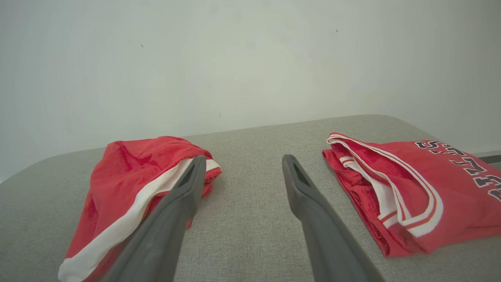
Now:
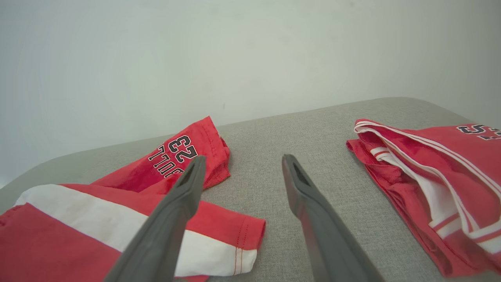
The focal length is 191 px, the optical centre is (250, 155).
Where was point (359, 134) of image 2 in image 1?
[332, 145]
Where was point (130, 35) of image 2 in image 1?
[136, 45]
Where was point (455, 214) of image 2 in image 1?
[396, 208]
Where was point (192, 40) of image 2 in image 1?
[194, 54]
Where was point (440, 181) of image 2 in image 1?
[388, 184]
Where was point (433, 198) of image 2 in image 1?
[382, 197]
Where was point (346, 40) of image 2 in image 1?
[332, 62]
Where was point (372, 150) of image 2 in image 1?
[340, 158]
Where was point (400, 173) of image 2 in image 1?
[360, 177]
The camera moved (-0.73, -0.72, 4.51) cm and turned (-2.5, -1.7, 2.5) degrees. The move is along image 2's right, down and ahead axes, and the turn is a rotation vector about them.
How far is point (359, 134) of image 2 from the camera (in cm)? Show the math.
In image 1: (332, 145)
Lens distortion: small
Corrected for the turn = (332, 145) rotated by (2.5, 1.7, -2.5) degrees = (338, 133)
Parallax in x = 338 - 359 = -21 px
Pixels from centre = 338 - 250 = 88 px
Depth = (focal length * move right - pixels from centre * move ahead) / parallax = (191 * (-0.73) - 88 * 4.51) / (-21) = (-139.43 - 396.88) / (-21) = -536.31 / (-21) = 25.5 cm
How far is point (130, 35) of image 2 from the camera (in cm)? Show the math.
In image 1: (136, 45)
Lens distortion: small
Corrected for the turn = (136, 45) rotated by (2.5, 1.7, -2.5) degrees = (136, 41)
Parallax in x = 136 - 130 = 6 px, too small to triangulate
Estimated depth: about 51.4 cm
